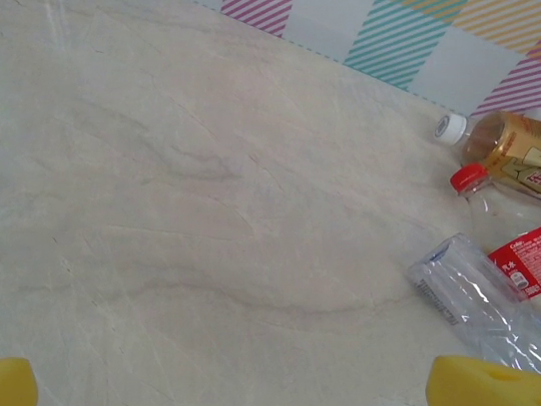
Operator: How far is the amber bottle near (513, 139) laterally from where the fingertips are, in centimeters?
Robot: right: 27.6
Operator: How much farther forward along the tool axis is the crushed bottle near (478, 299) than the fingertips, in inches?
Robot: 6.8
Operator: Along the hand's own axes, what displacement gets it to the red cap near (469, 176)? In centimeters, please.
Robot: right: 22.6; down: 4.1; forward: 28.0
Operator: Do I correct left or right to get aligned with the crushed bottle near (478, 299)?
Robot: right
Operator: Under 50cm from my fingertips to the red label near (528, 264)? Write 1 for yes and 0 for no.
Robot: 1
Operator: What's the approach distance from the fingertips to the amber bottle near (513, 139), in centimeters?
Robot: 30.7
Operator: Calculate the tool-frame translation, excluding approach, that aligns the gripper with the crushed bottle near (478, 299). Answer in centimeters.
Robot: right: 19.0; down: 10.4
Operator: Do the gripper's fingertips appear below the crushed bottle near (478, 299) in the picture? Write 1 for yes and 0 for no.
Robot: 1
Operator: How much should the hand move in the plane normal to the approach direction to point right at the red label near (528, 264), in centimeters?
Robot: right: 24.2; down: 9.0
